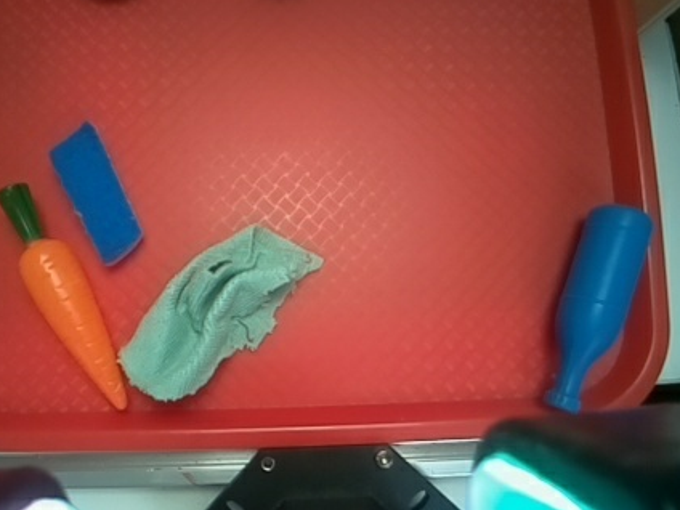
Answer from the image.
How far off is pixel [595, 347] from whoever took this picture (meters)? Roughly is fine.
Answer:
It's about 0.29 meters away.
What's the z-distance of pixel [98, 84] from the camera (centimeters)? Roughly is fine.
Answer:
Around 30 centimeters.
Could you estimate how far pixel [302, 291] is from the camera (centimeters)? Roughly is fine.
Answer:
Pixel [302, 291] sits about 29 centimeters away.
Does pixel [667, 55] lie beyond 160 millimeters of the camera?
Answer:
Yes
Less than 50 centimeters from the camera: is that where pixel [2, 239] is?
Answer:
Yes
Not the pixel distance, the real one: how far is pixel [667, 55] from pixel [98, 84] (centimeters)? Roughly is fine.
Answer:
About 36 centimeters apart.
